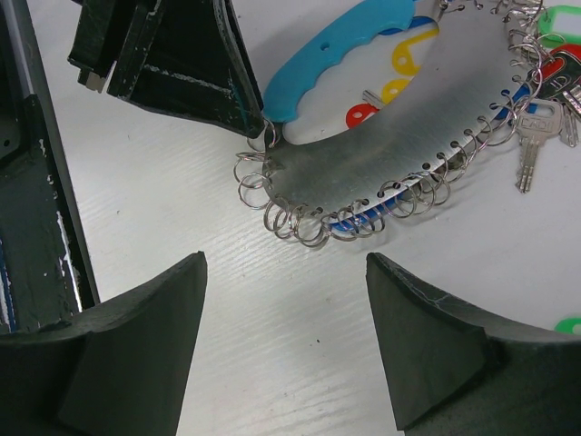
The along-axis distance from the fingertips to the silver key at x=369, y=97 works out to 4.6in.
The off-center distance of the silver key at x=369, y=97 from the gripper centerline is 2.1in right.
The separation between the fingertips and the green tag at x=559, y=24 measures 8.1in.
